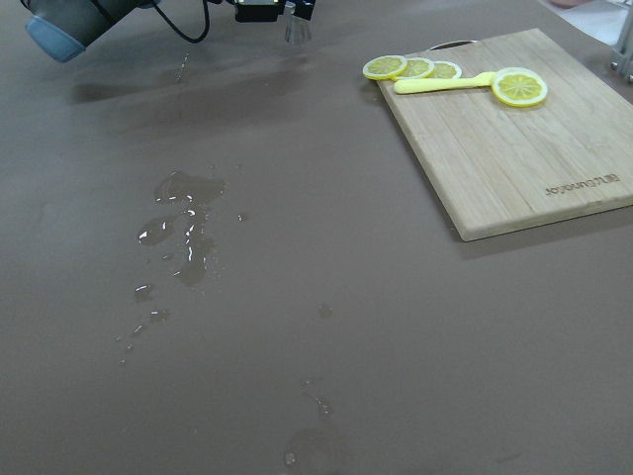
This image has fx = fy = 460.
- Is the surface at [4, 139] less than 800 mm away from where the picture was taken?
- yep
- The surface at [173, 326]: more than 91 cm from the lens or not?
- nope
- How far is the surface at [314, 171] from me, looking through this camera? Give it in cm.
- around 50.6 cm
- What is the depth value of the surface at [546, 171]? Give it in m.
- around 0.437 m
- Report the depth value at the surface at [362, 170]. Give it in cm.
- around 49.8 cm
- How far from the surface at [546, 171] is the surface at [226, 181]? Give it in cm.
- around 32.9 cm
